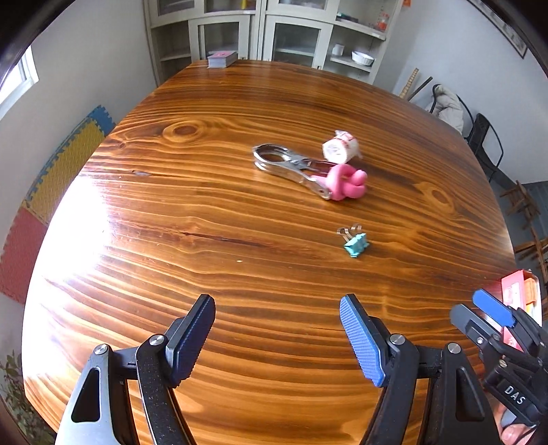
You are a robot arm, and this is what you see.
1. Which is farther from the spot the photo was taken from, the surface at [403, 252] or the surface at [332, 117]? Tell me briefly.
The farther one is the surface at [332, 117].
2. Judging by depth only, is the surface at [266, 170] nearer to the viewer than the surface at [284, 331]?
no
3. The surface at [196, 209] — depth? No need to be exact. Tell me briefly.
The depth is 232 millimeters.
